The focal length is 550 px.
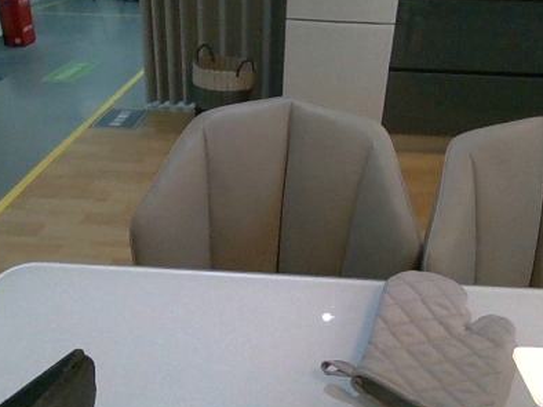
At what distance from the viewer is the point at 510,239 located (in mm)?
887

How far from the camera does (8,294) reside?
721 mm

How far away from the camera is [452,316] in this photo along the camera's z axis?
65.0 cm

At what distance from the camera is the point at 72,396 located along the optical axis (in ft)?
0.284

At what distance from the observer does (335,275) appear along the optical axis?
3.054 ft

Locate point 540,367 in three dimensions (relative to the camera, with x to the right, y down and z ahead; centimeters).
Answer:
(30.6, 18.6, 60.7)

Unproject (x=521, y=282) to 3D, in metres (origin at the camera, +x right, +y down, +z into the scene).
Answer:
(0.415, 0.131, 0.904)

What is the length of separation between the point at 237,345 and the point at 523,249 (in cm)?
52.6

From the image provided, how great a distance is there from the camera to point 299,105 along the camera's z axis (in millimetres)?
894

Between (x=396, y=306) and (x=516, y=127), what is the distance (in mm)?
407

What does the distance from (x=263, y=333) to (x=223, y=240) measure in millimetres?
295

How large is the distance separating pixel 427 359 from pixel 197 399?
0.246m

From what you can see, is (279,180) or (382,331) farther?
(279,180)

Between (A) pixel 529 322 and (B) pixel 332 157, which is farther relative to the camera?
(B) pixel 332 157

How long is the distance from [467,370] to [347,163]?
40.6cm

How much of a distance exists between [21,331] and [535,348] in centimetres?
61.8

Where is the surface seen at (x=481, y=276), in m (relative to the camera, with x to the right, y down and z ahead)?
(0.343, 0.120, 0.891)

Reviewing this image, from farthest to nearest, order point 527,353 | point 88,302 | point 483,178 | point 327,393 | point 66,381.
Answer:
point 483,178, point 88,302, point 527,353, point 327,393, point 66,381

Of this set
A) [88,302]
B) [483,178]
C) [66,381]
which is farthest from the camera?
[483,178]

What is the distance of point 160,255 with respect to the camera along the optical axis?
2.851ft

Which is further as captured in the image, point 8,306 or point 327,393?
point 8,306

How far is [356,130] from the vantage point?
34.23 inches

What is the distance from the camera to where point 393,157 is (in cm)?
87.2
